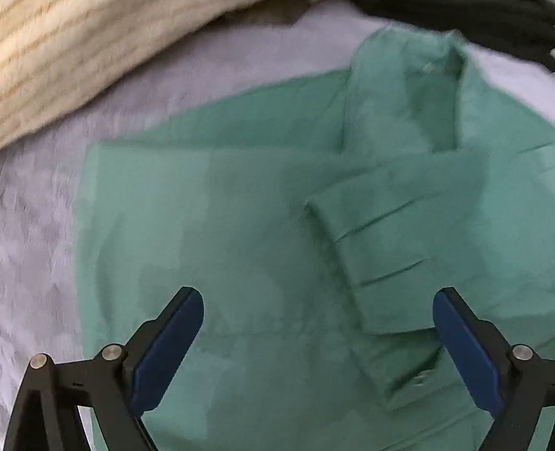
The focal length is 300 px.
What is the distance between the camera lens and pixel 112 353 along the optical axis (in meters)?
0.072

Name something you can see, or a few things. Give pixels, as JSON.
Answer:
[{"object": "green shirt", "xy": [267, 215]}, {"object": "pale bedspread", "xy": [17, 244]}]

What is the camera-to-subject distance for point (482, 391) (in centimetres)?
5.9

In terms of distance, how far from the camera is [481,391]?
60mm

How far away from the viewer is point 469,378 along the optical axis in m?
0.070

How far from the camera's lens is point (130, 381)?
0.207ft
